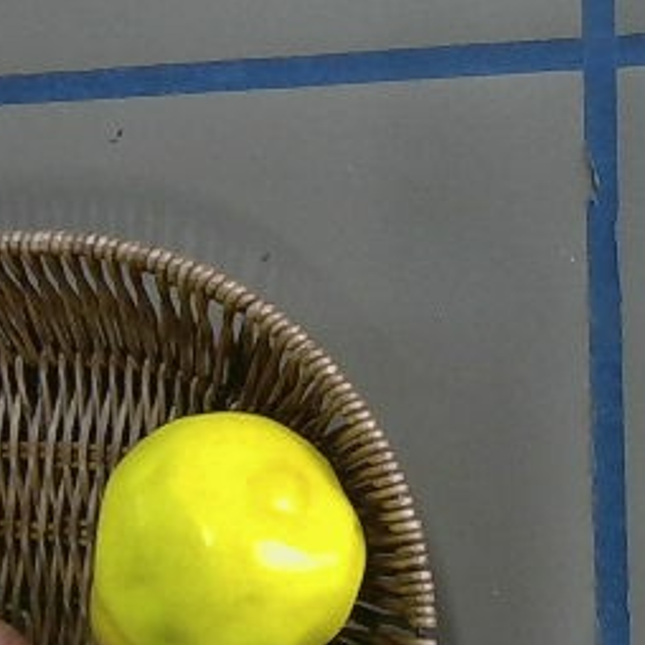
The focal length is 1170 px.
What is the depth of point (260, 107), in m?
0.381
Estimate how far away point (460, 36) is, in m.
0.373
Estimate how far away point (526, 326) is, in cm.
36.9
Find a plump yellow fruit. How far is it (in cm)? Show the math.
Pixel: (227, 534)
Endpoints: (95, 552), (364, 552)
Span in pixels = 364 - 95 = 269 px
Actual span ≈ 7.0 cm
Distance from the camera = focal length · actual span / span in pixels = 1170 · 7.0 / 269 = 30.4 cm
